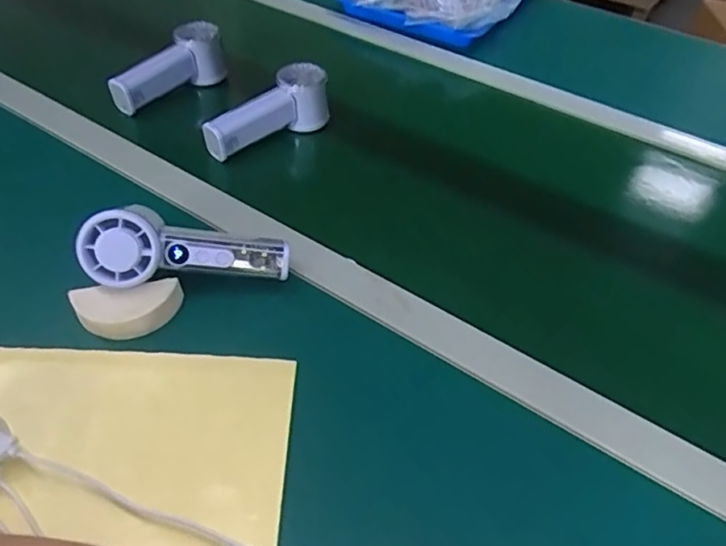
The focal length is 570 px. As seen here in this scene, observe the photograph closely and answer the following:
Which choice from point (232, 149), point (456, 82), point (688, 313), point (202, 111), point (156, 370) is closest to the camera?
point (156, 370)

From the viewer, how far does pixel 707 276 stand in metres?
0.896

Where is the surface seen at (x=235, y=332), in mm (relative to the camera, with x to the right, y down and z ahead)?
(-100, 46, 441)

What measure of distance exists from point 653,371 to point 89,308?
86.0cm

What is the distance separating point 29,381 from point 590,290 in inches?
31.14

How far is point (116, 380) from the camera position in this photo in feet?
1.323

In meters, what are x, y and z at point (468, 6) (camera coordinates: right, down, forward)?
(0.155, -0.393, 0.835)

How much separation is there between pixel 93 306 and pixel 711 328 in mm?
902

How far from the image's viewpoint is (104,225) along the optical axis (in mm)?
410

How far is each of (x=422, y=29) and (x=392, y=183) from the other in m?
0.223

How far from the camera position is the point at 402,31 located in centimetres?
79.0

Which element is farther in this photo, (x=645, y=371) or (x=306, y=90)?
(x=645, y=371)

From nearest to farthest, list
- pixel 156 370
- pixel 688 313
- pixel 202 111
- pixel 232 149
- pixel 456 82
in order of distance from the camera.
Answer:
pixel 156 370, pixel 232 149, pixel 202 111, pixel 456 82, pixel 688 313

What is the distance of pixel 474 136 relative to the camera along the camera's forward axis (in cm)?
81.5

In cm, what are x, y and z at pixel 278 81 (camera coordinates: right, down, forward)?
(-9.0, -20.4, 60.2)

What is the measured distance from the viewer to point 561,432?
0.399 meters

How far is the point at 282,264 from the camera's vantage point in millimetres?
454

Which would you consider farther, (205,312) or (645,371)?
(645,371)

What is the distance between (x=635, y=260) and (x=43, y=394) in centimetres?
82.7

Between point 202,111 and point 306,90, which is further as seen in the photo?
point 202,111

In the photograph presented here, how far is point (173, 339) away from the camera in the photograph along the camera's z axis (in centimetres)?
42.9

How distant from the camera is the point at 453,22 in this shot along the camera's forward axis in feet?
2.599

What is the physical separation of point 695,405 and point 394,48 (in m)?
0.736
